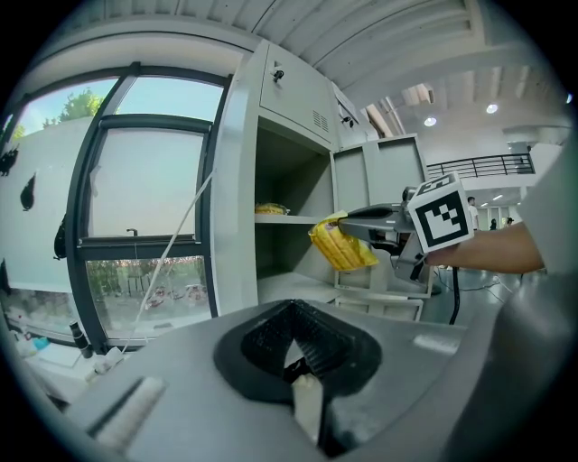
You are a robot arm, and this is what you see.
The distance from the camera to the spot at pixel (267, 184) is 685 mm.
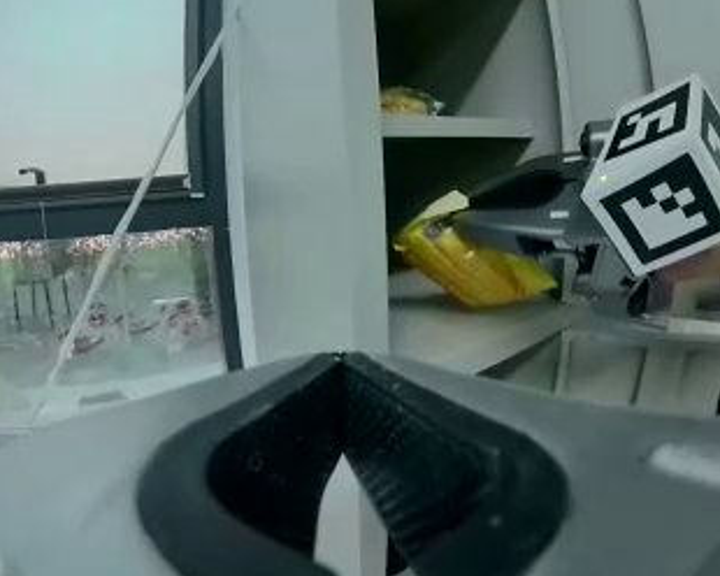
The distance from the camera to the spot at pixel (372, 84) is 209 mm.
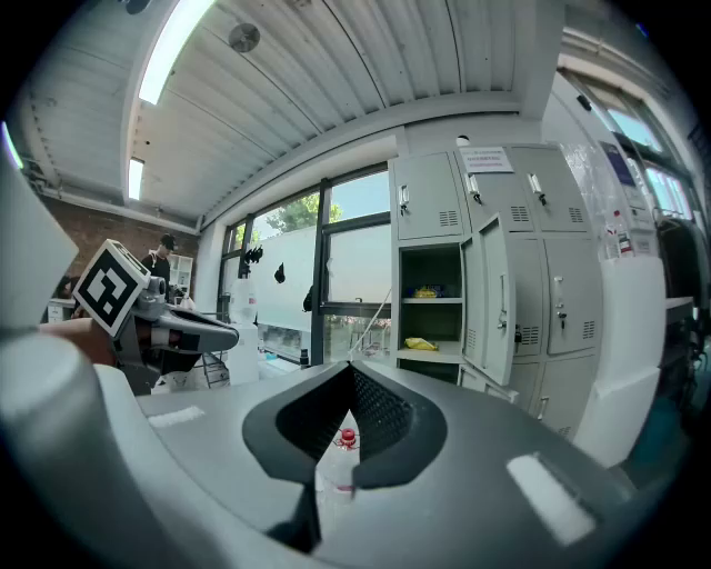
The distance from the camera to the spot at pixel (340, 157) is 1530 mm.
